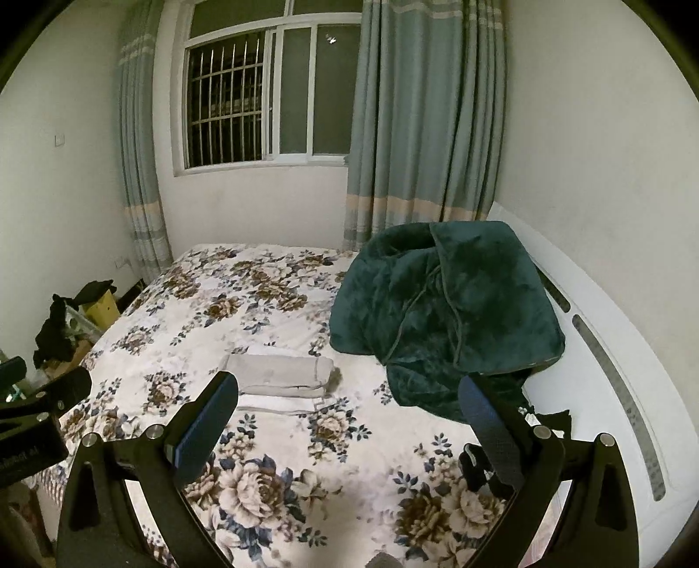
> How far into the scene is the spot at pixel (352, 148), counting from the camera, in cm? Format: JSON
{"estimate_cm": 130}
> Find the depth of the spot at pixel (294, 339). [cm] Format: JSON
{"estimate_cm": 93}
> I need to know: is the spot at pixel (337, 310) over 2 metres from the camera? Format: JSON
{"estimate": false}
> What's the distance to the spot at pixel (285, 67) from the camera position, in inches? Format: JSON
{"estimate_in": 47}
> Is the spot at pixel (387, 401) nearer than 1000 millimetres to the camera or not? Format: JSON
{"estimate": true}
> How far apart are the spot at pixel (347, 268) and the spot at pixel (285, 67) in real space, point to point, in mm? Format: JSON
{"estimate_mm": 1342}
